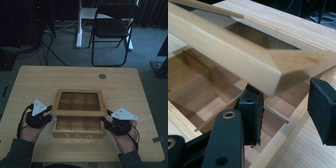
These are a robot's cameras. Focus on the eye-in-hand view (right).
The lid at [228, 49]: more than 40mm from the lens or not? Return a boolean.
true
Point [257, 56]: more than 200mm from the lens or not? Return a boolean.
false
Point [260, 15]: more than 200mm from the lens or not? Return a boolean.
true
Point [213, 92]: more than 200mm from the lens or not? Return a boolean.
true
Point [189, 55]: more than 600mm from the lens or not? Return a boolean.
false
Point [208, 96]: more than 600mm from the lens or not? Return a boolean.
false
